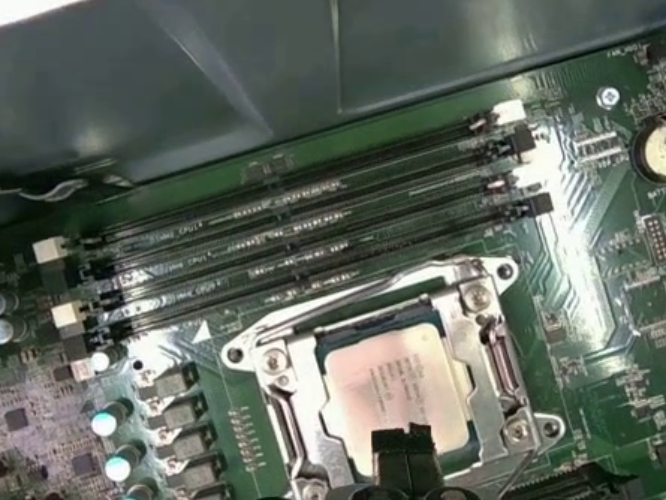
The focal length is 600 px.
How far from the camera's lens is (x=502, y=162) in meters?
0.191

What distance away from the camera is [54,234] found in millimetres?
201

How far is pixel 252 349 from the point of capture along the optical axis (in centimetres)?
19.7

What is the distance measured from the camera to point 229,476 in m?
0.203

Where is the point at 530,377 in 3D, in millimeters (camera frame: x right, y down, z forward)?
(67, 43, 200)

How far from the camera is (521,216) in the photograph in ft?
0.614

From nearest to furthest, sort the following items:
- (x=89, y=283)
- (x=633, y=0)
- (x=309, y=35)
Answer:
(x=309, y=35) → (x=633, y=0) → (x=89, y=283)

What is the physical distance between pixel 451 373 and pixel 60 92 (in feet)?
0.459

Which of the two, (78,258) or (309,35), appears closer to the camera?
(309,35)

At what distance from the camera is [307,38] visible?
0.358ft

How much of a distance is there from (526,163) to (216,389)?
12.5 centimetres

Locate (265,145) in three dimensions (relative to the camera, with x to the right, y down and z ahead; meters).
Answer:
(-0.022, -0.035, 0.198)

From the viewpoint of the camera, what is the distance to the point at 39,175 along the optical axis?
0.545ft

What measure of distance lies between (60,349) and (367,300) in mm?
102

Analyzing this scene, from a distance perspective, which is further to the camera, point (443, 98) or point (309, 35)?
point (443, 98)

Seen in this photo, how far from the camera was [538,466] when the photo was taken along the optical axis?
0.658 feet

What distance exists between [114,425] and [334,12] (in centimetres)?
15.2
